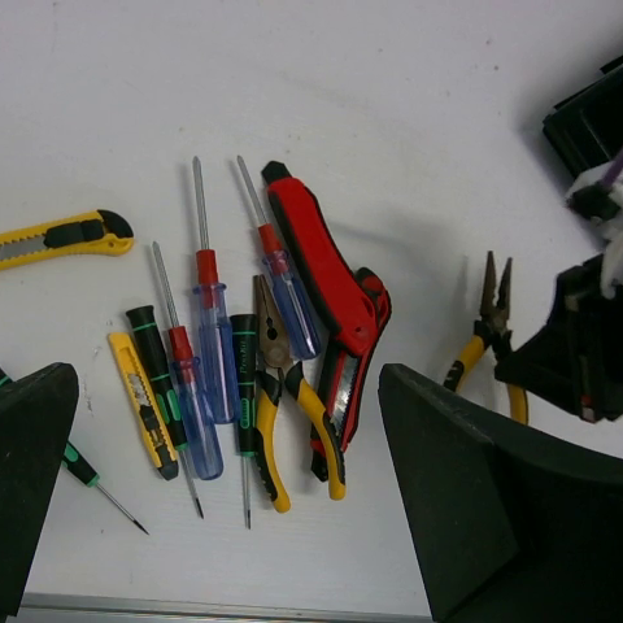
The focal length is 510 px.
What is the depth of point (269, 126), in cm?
39.3
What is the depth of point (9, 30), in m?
0.342
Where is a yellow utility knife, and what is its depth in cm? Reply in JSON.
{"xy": [103, 232], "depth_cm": 32.7}
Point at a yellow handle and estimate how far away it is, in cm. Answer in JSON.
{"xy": [152, 427], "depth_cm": 32.3}
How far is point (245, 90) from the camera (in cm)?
39.1
